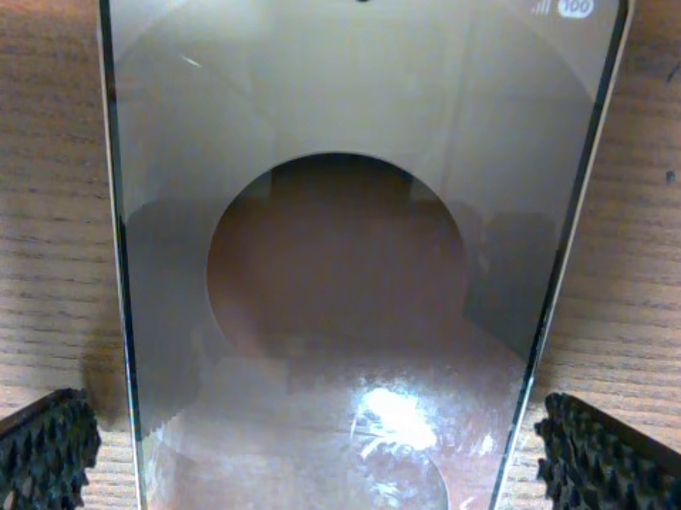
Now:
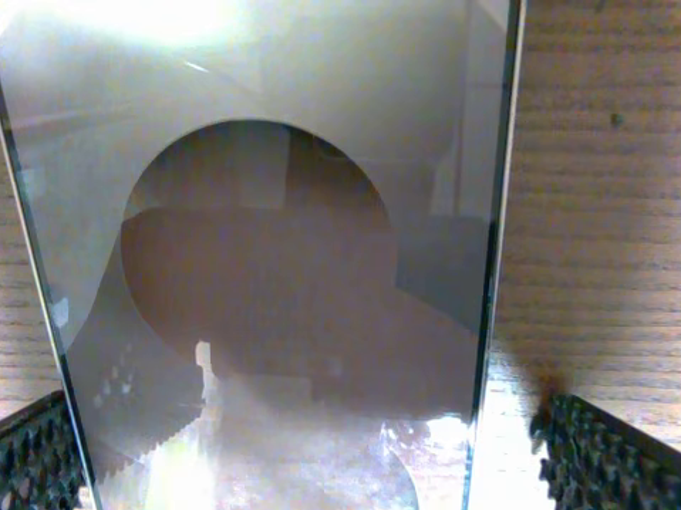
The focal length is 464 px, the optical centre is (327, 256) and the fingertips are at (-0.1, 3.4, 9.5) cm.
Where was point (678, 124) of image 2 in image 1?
out of view
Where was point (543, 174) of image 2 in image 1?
[600, 219]
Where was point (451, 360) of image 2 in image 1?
[501, 379]
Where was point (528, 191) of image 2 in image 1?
[584, 234]
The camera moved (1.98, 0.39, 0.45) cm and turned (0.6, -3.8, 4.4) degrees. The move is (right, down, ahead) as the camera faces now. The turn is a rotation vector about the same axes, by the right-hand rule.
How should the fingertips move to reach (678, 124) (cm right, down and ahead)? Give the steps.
Match in image 1: out of view, so can't triangulate
Depth: about 7.6 cm
Right of the camera = (x - centre x) * depth / focal length = (678 - 327) * 7.6 / 464 = 5.7 cm
Down from the camera = (y - centre y) * depth / focal length = (124 - 256) * 7.6 / 464 = -2.2 cm
From the fingertips = (right, down, depth) - fingertips = (5.7, -2.2, 7.6) - (-0.1, 3.4, 9.5) = (5.8, -5.6, -1.9) cm
Is that point where the fingertips would close? no
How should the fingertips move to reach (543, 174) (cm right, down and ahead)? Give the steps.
Match in image 1: (600, 219)
Lens distortion: small
Without the rotation = (600, 219) rotated by (-0.6, 3.8, -4.4) degrees = (639, 200)
Shift in x = 639 - 543 = 96 px
Pixels from centre = 639 - 327 = 312 px
Depth = (focal length * move right - pixels from centre * move ahead) / shift = (464 * 1.98 - 312 * 0.45) / 96 = (918.72 - 140.4) / 96 = 778.32 / 96 = 8.1 cm
Right of the camera = (x - centre x) * depth / focal length = (543 - 327) * 8.1 / 464 = 3.8 cm
Down from the camera = (y - centre y) * depth / focal length = (174 - 256) * 8.1 / 464 = -1.4 cm
From the fingertips = (right, down, depth) - fingertips = (3.8, -1.4, 8.1) - (-0.1, 3.4, 9.5) = (3.9, -4.8, -1.4) cm
Is that point where the fingertips would close? no
